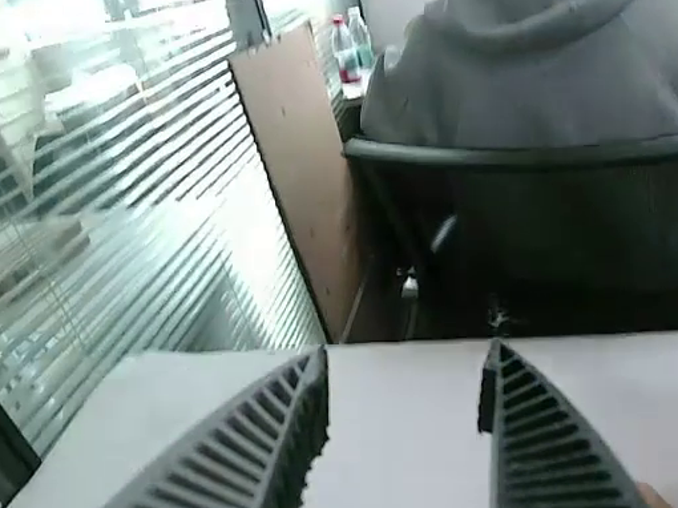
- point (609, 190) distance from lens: 740 mm
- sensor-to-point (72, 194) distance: 740 mm
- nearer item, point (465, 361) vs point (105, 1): point (465, 361)
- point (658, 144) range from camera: 634 mm
